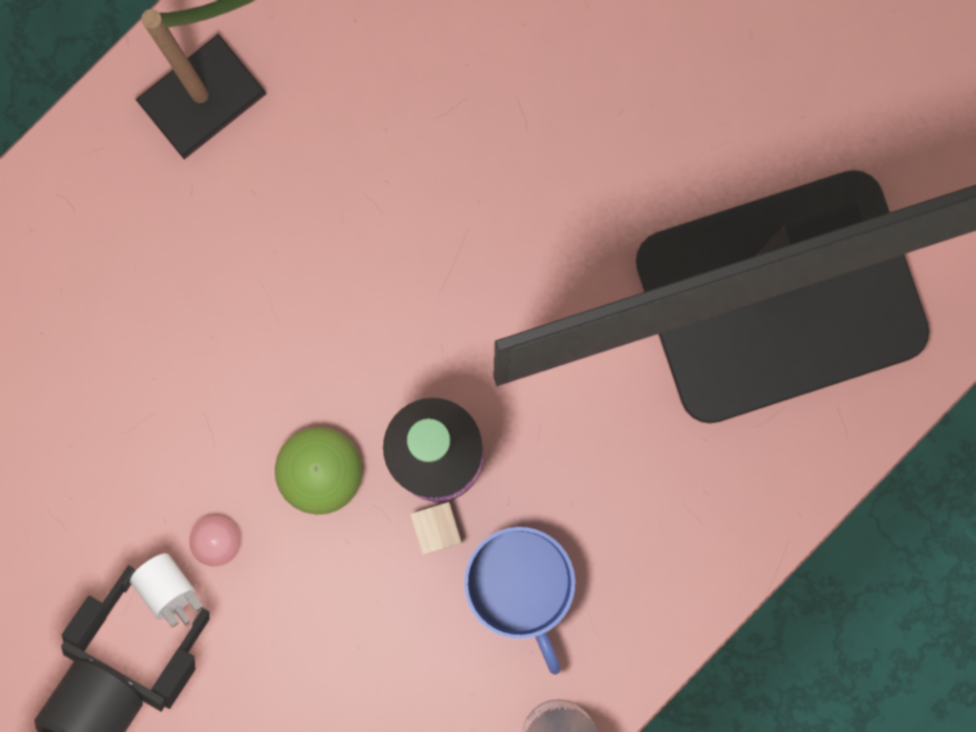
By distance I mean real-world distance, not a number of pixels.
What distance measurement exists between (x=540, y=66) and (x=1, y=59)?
3.740ft

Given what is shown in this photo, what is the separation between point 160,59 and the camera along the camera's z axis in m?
1.85

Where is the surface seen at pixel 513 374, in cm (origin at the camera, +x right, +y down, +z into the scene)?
(1.9, 0.6, 165.3)

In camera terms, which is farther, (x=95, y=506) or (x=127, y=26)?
(x=127, y=26)

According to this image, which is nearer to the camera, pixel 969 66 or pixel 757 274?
pixel 757 274

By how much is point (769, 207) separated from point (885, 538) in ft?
3.23

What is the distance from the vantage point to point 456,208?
1.84 meters

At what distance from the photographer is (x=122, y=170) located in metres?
1.85

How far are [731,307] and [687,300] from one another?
8.21 inches

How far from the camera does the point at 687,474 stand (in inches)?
71.88

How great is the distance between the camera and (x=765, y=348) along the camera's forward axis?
1825 millimetres

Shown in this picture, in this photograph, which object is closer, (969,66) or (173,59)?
(173,59)

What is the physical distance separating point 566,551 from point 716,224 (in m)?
0.30

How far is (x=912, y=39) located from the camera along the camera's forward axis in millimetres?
1856

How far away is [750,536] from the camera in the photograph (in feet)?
5.98

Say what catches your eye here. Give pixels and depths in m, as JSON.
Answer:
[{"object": "ball", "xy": [214, 540], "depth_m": 1.779}, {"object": "bottle", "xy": [434, 449], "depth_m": 1.526}]

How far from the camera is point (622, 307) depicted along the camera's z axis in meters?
1.42

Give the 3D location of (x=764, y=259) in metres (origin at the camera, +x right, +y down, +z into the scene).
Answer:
(0.183, -0.070, 1.426)
